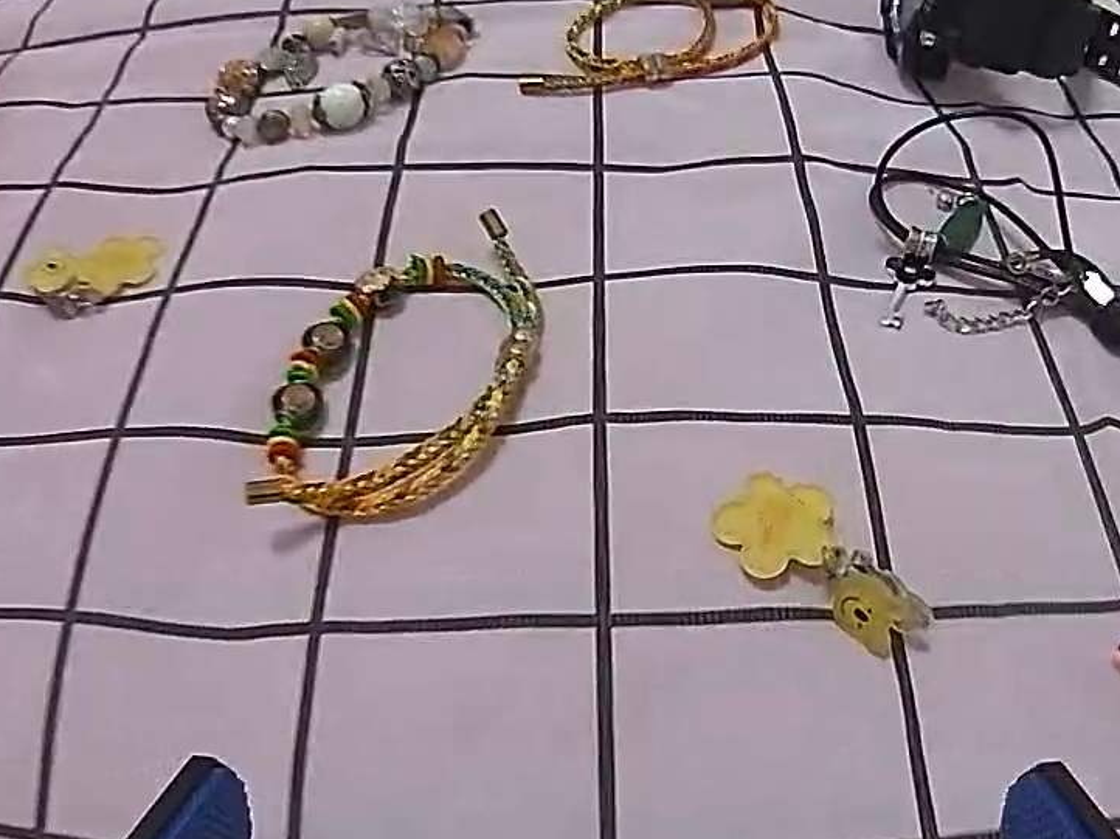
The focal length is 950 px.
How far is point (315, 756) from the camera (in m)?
0.139
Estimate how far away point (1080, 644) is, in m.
0.150
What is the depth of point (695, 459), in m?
0.168
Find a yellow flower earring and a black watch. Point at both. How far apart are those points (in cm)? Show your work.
Yellow flower earring: pixel (777, 524), depth ≈ 16.0 cm
Black watch: pixel (967, 0), depth ≈ 21.5 cm
Offset in the image plane ≈ 15.0 cm
Depth offset = 21.5 − 16.0 = 5.5 cm
Straight-line distance = √(offset in the image plane² + depth offset²) = √(15.0² + 5.5²) = 16.0 cm
